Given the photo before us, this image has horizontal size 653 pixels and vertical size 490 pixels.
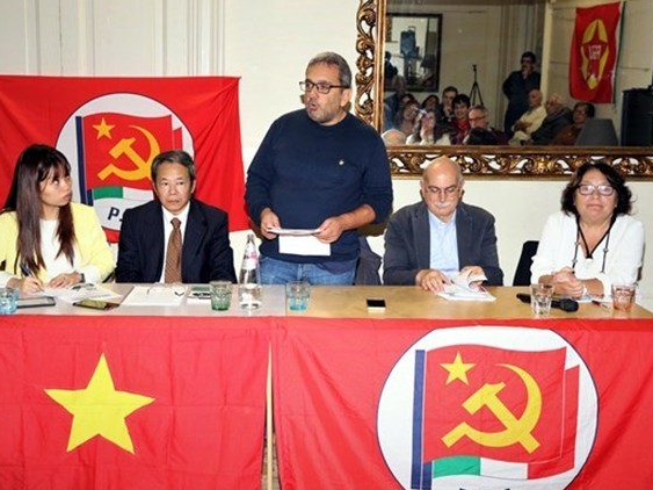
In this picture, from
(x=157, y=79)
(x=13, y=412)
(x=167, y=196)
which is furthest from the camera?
(x=157, y=79)

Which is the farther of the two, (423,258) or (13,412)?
(423,258)

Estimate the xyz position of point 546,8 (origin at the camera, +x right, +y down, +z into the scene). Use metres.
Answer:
(1.11, -1.19, 4.34)

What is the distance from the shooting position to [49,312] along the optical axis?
2611mm

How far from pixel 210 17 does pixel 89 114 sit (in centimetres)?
76

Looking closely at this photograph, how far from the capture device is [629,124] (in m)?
4.46

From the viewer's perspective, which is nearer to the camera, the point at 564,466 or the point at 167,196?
the point at 564,466

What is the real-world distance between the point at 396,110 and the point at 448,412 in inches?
83.5

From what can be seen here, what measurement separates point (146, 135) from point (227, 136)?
402 millimetres

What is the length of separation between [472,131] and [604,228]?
1.26 m

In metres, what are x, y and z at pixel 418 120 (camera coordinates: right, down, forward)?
(0.47, -0.63, 4.36)

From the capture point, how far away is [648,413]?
103 inches

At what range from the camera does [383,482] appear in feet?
8.42

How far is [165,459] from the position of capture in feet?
8.32

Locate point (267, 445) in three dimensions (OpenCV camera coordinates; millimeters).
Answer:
(-186, 627, 2679)

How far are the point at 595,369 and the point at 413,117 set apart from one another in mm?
2058

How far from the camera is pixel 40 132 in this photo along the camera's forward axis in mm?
4160

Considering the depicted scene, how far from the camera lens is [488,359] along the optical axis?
2587mm

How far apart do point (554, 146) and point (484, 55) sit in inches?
23.4

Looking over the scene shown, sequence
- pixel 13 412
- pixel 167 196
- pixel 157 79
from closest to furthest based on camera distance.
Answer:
pixel 13 412 < pixel 167 196 < pixel 157 79

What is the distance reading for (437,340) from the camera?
8.44ft

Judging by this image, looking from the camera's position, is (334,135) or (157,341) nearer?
(157,341)

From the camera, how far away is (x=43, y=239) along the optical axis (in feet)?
10.3
